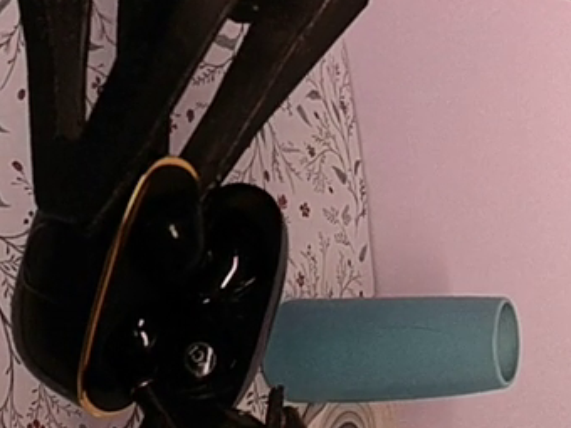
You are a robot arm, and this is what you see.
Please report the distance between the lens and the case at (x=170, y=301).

The case at (x=170, y=301) sits 4.4 inches from the camera.

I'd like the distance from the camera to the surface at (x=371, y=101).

The photo places the surface at (x=371, y=101) at a depth of 28.5 inches.

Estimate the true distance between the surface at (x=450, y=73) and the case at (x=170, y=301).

A straight line from the surface at (x=450, y=73) to the case at (x=170, y=301) would be 24.6 inches long.

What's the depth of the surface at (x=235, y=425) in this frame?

The camera is separated from the surface at (x=235, y=425) by 3.5 inches.

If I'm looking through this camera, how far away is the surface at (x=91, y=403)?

Seen from the camera, the surface at (x=91, y=403) lies at a depth of 4.0 inches.

